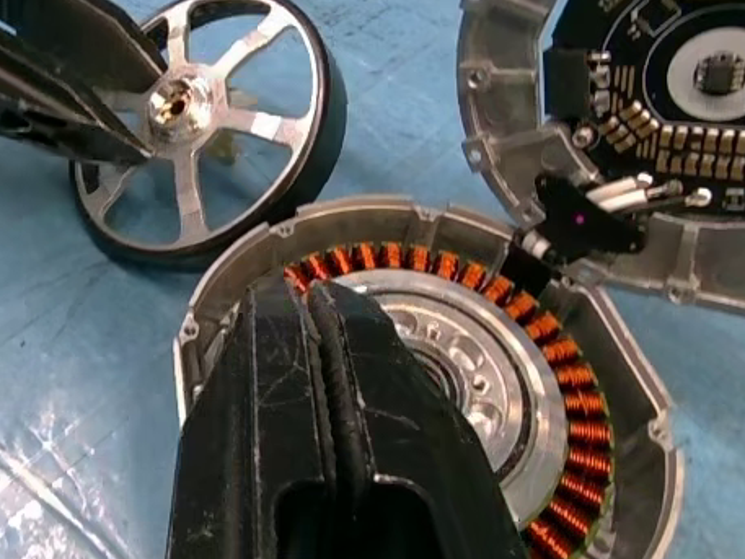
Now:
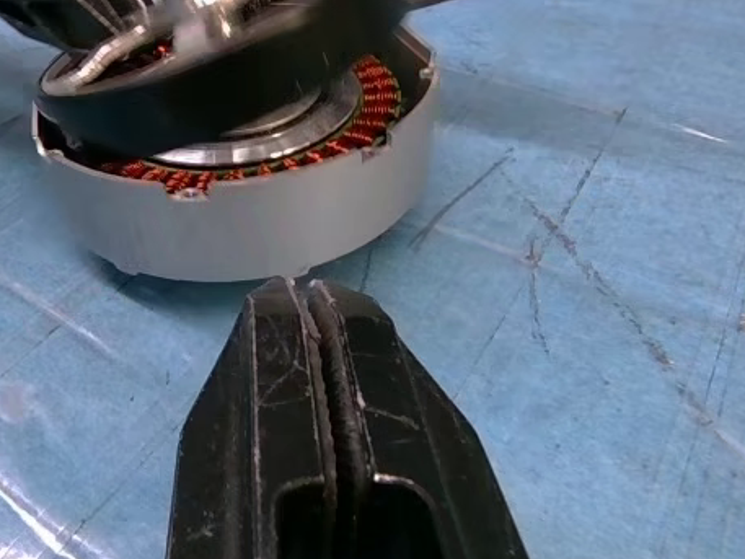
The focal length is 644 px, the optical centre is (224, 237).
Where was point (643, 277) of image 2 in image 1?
out of view
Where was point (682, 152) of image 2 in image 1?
out of view
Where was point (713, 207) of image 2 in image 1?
out of view
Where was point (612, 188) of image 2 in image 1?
out of view
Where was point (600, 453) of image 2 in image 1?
out of view
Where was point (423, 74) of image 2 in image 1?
[651, 428]
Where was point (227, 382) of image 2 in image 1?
on the gripper
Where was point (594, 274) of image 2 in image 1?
out of view
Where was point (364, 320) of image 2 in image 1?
on the gripper
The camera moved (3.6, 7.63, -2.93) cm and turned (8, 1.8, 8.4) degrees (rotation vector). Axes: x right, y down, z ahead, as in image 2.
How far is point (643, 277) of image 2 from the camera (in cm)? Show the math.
Match in image 1: out of view, so can't triangulate
Depth: about 13.5 cm
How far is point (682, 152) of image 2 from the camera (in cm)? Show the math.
Match in image 1: out of view, so can't triangulate
Depth: about 16.4 cm
